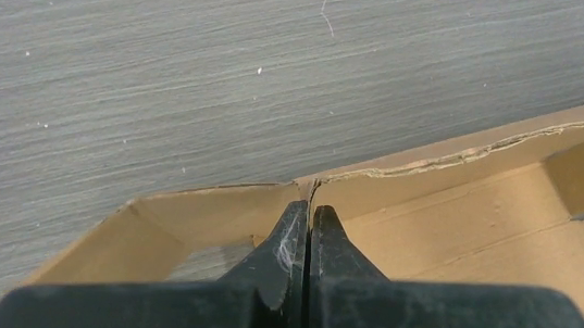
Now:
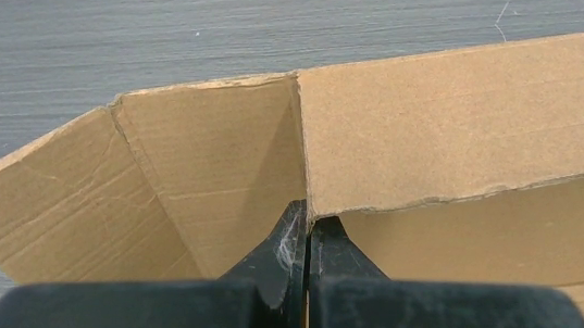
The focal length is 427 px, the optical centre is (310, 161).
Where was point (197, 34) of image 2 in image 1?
[27, 54]
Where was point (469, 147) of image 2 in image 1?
hidden
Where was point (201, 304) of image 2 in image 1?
on the gripper
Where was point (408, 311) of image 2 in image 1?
on the gripper
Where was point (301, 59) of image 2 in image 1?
[147, 69]
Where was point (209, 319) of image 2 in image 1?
on the gripper
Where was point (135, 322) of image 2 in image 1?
on the gripper
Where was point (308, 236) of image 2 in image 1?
on the gripper
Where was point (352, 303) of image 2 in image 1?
on the gripper
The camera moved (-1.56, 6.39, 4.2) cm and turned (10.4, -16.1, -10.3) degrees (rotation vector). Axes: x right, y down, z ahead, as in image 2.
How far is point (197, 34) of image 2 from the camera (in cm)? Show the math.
Same point in image 1: (27, 54)
Lens distortion: small
Corrected for the turn = (27, 54) rotated by (-10.4, 16.1, 10.3) degrees = (195, 110)
Disparity in y = 110 − 34 = 76 px
Pixels from centre = 110 − 161 = -51 px
Depth = (focal length × move down − pixels from centre × move ahead) / disparity = (427 × 6.39 − (-51) × 4.2) / 76 = (2728.53 − (-214.2)) / 76 = 2942.73 / 76 = 38.7 cm
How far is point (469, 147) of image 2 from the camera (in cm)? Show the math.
Same point in image 1: hidden, so can't triangulate
Depth ≈ 12.1 cm
